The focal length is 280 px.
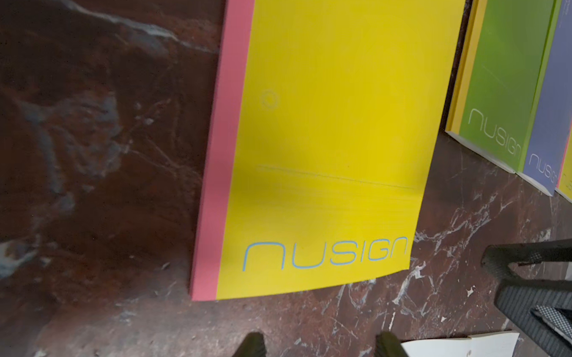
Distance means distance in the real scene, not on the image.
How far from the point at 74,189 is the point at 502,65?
0.297 metres

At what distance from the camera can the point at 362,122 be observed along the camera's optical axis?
15.4cm

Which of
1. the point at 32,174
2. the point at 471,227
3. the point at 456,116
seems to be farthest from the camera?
the point at 471,227

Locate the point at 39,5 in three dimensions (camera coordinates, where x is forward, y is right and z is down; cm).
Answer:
(9.3, -7.0, -4.7)

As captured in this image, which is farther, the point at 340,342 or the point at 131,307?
the point at 340,342

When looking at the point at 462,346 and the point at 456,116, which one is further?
the point at 462,346

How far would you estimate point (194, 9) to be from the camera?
113 mm

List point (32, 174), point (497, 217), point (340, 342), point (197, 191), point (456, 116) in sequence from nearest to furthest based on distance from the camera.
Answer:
point (32, 174) → point (197, 191) → point (340, 342) → point (456, 116) → point (497, 217)

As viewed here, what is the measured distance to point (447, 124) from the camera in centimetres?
20.0

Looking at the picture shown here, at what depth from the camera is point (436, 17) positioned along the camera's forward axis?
176 mm

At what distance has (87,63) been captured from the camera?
99 mm

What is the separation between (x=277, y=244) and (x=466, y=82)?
0.180m

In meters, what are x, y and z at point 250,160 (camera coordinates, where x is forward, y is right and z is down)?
(0.126, -0.014, -0.007)

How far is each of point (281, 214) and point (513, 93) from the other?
0.828ft

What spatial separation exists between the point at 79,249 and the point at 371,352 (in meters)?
0.181

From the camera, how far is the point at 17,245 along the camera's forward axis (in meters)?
0.096

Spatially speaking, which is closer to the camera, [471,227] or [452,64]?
[452,64]

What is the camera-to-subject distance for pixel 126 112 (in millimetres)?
106

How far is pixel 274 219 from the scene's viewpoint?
13.4cm

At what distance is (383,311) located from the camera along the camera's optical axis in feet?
0.632

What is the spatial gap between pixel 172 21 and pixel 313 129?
69 millimetres

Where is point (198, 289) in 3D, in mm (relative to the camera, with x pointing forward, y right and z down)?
(121, -35, 43)

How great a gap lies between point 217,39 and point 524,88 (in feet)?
0.959
